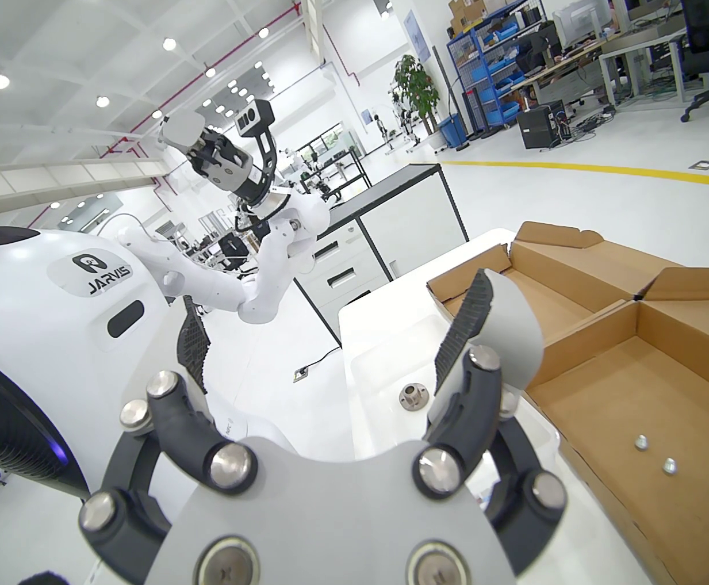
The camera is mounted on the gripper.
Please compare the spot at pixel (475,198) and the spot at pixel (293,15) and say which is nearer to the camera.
spot at pixel (475,198)
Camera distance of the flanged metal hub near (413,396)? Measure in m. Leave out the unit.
0.51
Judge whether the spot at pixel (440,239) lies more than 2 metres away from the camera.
No
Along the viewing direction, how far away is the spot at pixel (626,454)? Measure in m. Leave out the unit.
0.32
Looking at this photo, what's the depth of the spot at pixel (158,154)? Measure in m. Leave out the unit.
5.82
